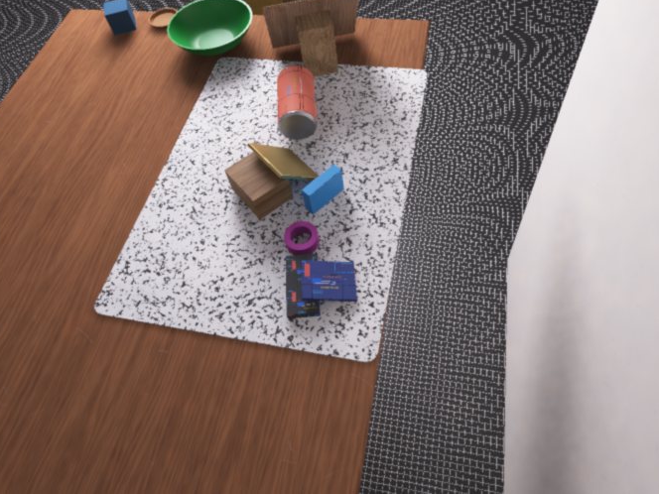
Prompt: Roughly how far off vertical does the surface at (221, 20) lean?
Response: 53°

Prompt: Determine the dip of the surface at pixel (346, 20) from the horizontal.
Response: 59°

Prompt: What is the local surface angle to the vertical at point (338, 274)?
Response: 76°

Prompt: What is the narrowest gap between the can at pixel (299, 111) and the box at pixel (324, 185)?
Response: 11 centimeters

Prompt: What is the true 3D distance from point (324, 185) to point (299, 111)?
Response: 15 centimeters

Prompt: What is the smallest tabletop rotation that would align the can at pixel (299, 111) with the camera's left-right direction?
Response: 86°

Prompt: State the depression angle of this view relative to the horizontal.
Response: 58°

